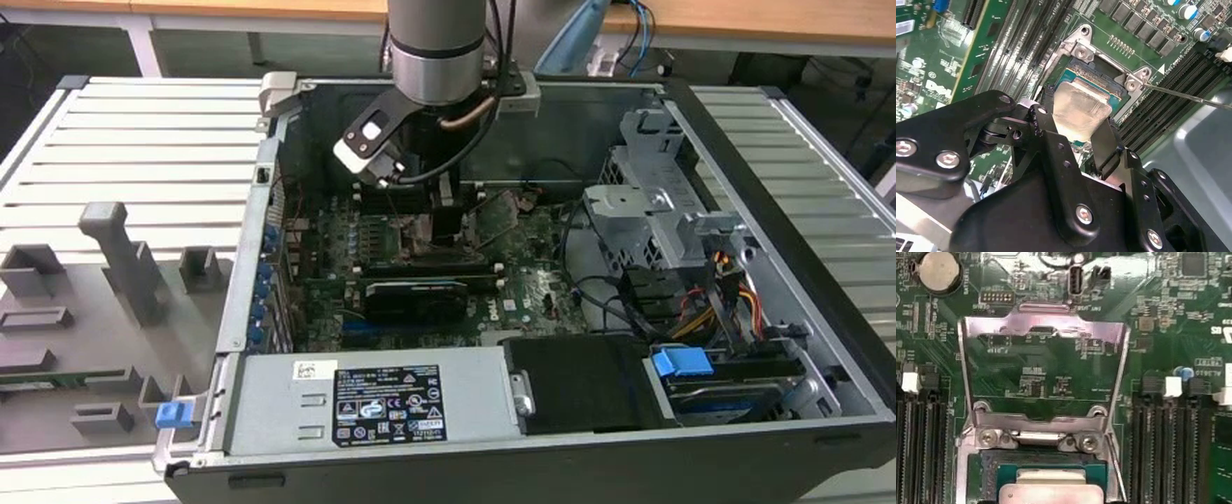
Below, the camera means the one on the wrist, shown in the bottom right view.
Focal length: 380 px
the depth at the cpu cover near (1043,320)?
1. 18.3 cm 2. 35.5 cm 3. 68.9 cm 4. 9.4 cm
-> 1
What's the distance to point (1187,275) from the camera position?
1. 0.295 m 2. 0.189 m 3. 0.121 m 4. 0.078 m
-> 2
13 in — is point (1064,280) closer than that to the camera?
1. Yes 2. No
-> 1
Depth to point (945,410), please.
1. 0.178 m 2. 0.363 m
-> 1
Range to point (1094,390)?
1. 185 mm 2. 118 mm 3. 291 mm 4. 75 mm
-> 1
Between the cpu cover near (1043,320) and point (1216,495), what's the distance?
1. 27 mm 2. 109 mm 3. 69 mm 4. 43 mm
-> 2
